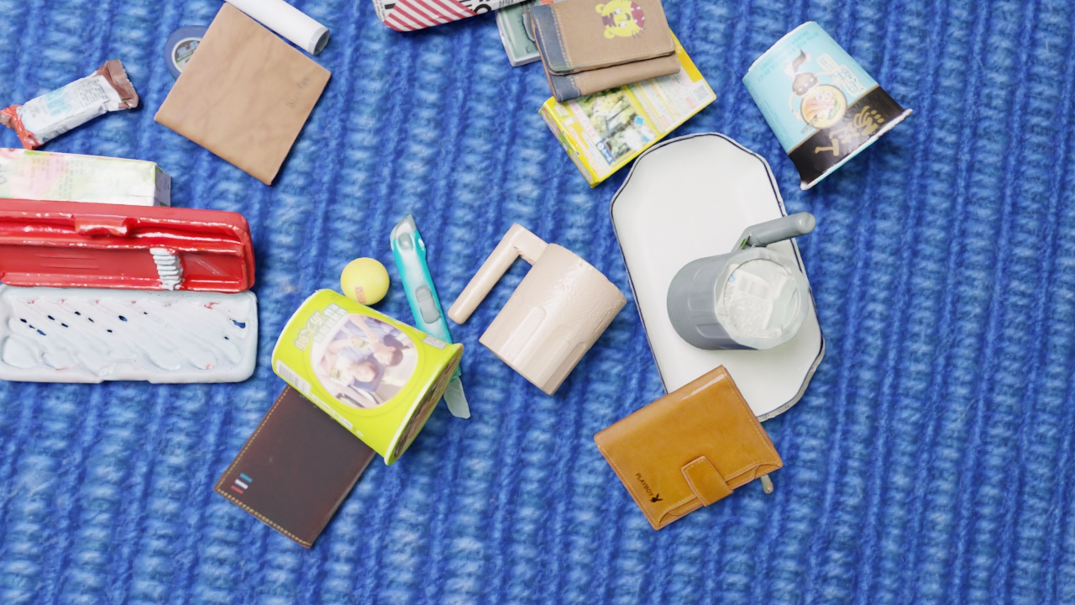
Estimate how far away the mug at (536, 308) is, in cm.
66.1
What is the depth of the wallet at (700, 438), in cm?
67.7
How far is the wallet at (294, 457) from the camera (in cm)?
65.0
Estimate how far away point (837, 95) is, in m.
0.639
